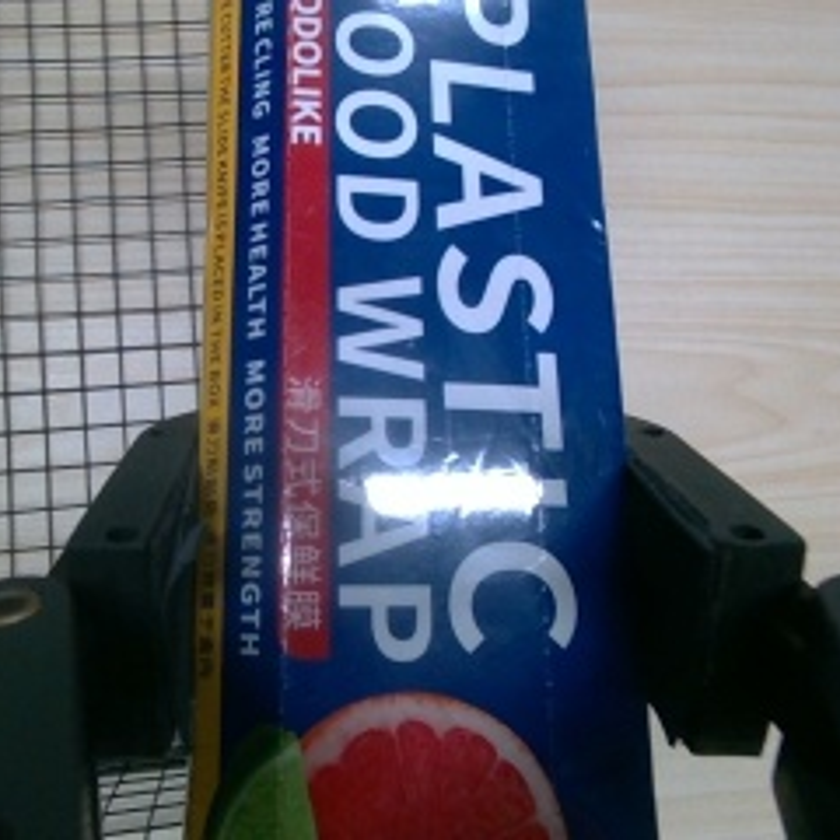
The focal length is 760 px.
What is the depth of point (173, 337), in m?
0.261
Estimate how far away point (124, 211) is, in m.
0.263
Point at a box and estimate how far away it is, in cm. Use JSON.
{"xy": [421, 708], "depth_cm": 7.6}
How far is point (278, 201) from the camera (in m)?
0.087
